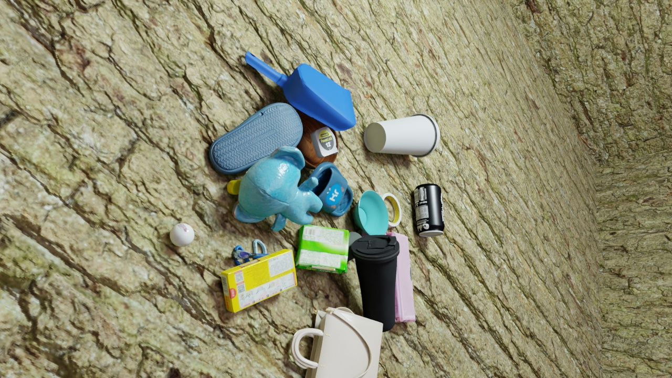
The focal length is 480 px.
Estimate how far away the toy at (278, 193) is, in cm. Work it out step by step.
Edges: (235, 206), (322, 205)
Actual size across the line of sight ~ 17.3 cm
Apparent size = sqrt((322 - 235)**2 + (206 - 205)**2) = 87 px
Distance from the camera = focal length * actual size / apparent size = 480 * 17.3 / 87 = 95.4 cm
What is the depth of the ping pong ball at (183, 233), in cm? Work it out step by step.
Edges: (169, 234), (194, 234)
Actual size across the line of sight ~ 4.3 cm
Apparent size = 194 - 169 = 25 px
Distance from the camera = focal length * actual size / apparent size = 480 * 4.3 / 25 = 82.6 cm
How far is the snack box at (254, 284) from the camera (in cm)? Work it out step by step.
Edges: (223, 294), (295, 268)
Actual size across the line of sight ~ 14.5 cm
Apparent size = sqrt((295 - 223)**2 + (294 - 268)**2) = 77 px
Distance from the camera = focal length * actual size / apparent size = 480 * 14.5 / 77 = 90.4 cm
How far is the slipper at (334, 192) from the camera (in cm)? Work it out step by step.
Edges: (318, 165), (344, 214)
Actual size across the line of sight ~ 12.4 cm
Apparent size = sqrt((344 - 318)**2 + (214 - 165)**2) = 55 px
Distance from the camera = focal length * actual size / apparent size = 480 * 12.4 / 55 = 108.2 cm
